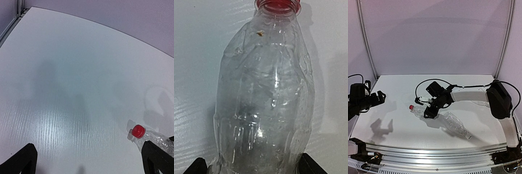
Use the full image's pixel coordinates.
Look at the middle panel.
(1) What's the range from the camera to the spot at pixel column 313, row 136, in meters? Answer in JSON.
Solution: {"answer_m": 0.137}
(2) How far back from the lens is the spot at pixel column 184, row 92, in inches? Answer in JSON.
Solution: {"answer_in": 5.3}
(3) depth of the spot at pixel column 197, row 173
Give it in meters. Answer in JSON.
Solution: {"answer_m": 0.075}
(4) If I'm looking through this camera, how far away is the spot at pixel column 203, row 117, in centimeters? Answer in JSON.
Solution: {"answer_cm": 13.4}
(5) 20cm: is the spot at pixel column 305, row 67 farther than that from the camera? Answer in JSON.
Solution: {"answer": false}
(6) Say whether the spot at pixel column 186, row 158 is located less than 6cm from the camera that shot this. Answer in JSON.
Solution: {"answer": false}
